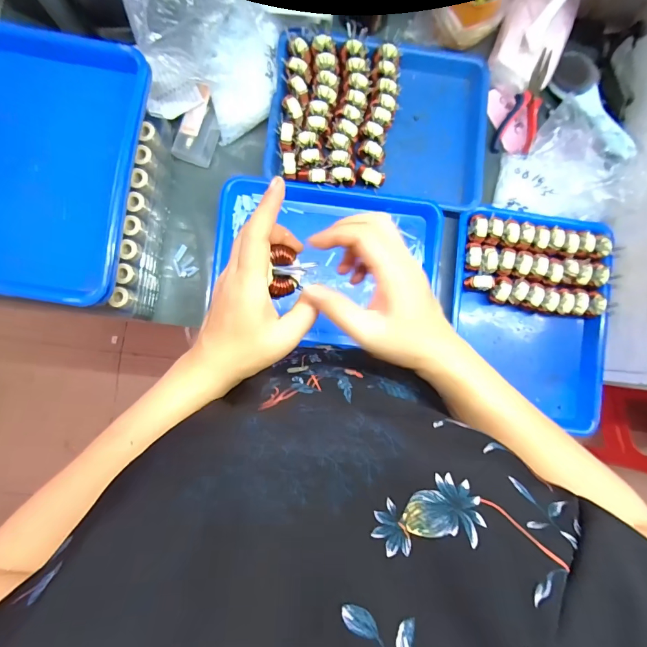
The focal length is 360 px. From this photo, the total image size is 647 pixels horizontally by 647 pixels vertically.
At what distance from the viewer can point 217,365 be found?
0.28m

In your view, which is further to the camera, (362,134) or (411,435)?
(362,134)

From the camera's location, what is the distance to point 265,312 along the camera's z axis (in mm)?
279

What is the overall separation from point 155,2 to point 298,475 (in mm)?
503

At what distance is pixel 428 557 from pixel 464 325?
1.530 ft

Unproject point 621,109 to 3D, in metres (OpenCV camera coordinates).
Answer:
(0.459, -0.330, 0.561)

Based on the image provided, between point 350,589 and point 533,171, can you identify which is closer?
point 350,589

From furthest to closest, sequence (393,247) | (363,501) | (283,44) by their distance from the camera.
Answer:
1. (283,44)
2. (393,247)
3. (363,501)

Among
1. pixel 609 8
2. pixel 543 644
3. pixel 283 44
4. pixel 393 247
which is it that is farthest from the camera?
pixel 609 8

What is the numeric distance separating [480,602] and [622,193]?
62.3cm

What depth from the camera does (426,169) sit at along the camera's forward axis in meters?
0.58

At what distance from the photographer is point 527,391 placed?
1.888ft

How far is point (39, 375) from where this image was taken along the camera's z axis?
1.23m

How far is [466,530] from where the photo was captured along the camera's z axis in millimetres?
162

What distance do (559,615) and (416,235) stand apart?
499 mm

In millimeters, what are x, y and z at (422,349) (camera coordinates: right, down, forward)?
(76, 20, 278)

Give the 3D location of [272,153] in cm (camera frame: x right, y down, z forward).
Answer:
(-7.4, -24.9, 53.3)

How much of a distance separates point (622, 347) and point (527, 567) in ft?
1.73

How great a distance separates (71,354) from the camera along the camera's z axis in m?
1.24

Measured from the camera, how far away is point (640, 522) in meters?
0.27

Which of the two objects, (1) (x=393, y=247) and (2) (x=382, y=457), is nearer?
(2) (x=382, y=457)

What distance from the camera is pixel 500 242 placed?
554 millimetres

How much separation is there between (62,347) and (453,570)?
1431 mm
